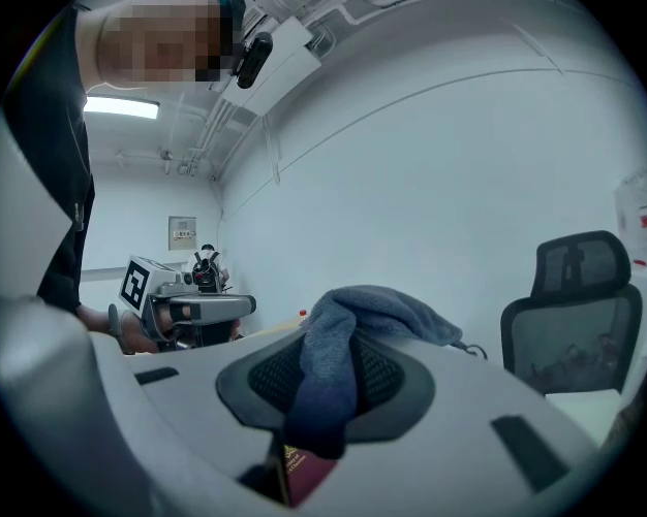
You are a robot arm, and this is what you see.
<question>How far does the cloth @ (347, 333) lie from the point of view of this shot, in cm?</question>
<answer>About 8.4 cm.</answer>
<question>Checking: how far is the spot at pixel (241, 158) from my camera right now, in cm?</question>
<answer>About 197.8 cm.</answer>
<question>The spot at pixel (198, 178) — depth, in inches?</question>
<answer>About 87.7 in.</answer>
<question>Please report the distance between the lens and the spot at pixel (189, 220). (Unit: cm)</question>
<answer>About 212.0 cm.</answer>
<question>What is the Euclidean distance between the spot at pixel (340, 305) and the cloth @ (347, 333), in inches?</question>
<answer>About 0.7 in.</answer>
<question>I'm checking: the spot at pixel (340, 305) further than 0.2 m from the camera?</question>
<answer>No.</answer>
